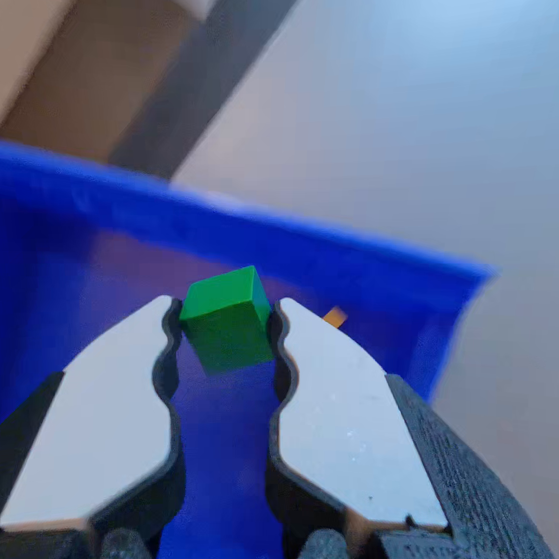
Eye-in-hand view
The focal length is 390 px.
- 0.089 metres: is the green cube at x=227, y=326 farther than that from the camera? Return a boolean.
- true
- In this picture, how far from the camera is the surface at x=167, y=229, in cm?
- 21.9 centimetres, roughly.
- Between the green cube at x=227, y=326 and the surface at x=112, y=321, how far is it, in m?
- Just about 0.174 metres.
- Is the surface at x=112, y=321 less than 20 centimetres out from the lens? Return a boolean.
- false
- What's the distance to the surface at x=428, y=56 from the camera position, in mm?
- Roughly 263 millimetres.
